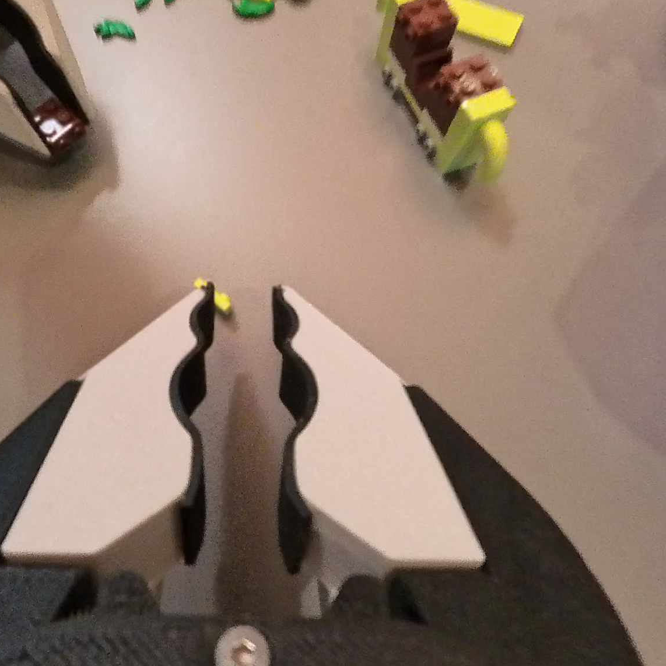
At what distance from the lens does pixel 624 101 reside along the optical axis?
8.66 inches

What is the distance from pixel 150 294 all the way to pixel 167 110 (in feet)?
0.282

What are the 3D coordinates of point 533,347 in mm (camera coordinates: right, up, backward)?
(68, -6, -185)

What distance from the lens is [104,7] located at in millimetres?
207

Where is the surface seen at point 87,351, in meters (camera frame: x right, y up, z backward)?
(-0.094, -0.007, -0.163)

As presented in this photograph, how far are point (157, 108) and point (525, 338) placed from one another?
176mm

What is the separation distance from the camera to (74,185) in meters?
0.181

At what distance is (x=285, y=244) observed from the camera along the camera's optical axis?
0.185 m

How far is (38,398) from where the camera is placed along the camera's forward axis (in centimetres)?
15.6

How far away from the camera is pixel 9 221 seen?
0.566ft

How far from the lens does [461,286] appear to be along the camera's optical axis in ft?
0.620

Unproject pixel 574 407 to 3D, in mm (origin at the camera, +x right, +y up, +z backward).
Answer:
(79, -26, -181)

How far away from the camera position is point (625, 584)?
167mm

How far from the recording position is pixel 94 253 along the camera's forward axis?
0.569 feet

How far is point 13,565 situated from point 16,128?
0.162 meters
